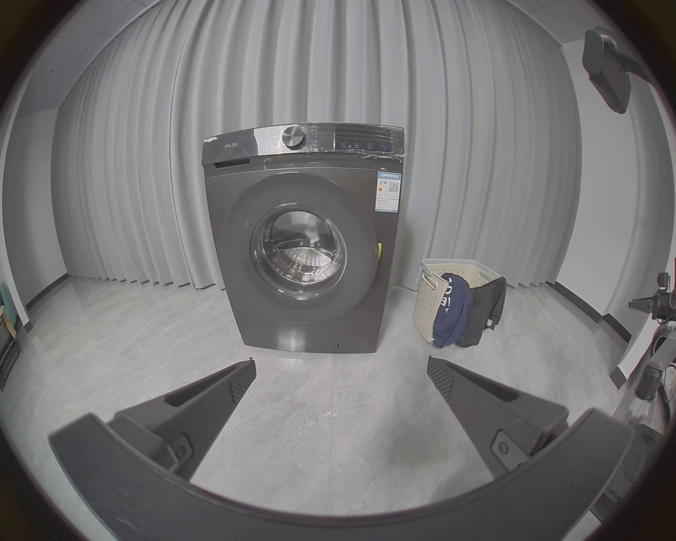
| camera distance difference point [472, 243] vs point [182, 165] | 0.26 meters. |
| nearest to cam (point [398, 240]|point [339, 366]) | Point [339, 366]. |
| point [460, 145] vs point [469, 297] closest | Point [469, 297]. |
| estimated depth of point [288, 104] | 0.73 meters. |
